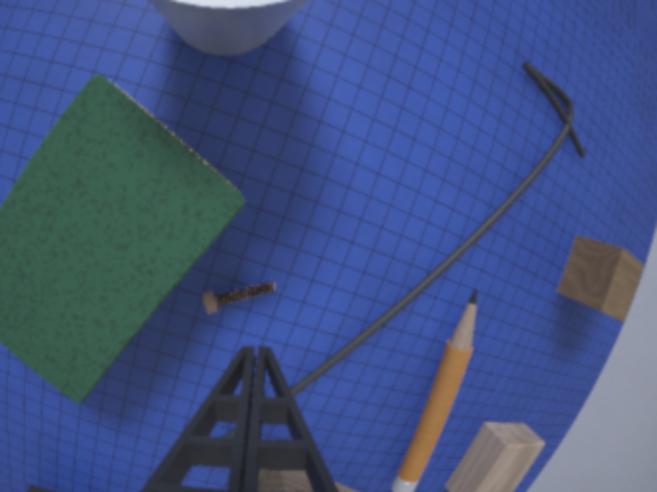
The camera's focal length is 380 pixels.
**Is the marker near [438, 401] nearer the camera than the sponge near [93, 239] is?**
no

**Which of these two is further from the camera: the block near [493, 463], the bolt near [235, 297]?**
block

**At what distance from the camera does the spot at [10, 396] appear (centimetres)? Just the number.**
14.4

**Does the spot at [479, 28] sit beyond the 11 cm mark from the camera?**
yes

